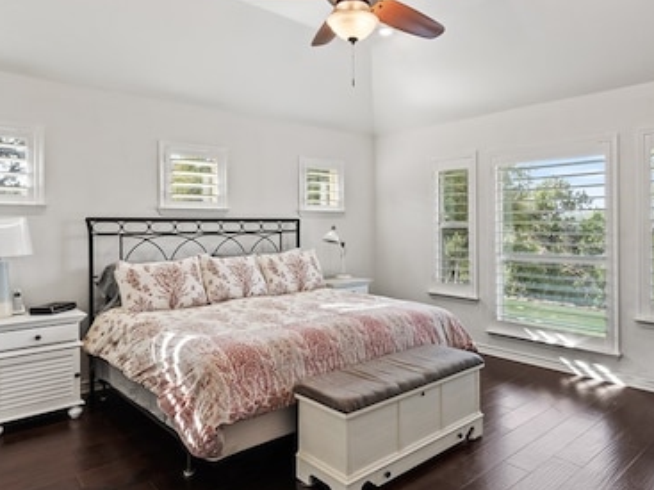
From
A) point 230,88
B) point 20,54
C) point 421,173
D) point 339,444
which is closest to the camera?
point 339,444

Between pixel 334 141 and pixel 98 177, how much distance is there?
2.72 m

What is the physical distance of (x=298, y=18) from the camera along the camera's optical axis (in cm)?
411

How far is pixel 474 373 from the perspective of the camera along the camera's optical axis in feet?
10.1

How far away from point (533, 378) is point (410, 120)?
3205 millimetres

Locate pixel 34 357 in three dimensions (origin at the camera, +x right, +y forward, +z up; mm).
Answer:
(-2013, 3597, -771)

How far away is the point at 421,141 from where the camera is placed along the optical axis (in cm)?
570

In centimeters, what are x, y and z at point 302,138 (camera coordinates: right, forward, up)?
(-26, 562, 128)

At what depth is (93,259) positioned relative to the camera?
14.2 feet

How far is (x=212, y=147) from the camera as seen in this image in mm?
4916

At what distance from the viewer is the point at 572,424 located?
3235mm

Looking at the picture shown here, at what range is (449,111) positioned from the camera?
5.13 meters

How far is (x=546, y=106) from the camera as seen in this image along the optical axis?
14.4 ft

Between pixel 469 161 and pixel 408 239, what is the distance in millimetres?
1302

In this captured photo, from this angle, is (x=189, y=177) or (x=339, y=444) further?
(x=189, y=177)

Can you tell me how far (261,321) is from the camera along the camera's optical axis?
336 centimetres

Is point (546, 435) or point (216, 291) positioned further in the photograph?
point (216, 291)

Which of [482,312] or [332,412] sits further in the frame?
[482,312]

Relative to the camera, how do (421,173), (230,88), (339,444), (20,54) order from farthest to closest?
(421,173), (230,88), (20,54), (339,444)

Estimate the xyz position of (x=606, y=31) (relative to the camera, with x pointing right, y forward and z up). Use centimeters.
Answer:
(219, 339, 167)

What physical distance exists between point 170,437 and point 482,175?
3792 mm

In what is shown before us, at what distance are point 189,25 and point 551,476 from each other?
13.5 ft

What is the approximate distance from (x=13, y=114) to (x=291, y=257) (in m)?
2.56
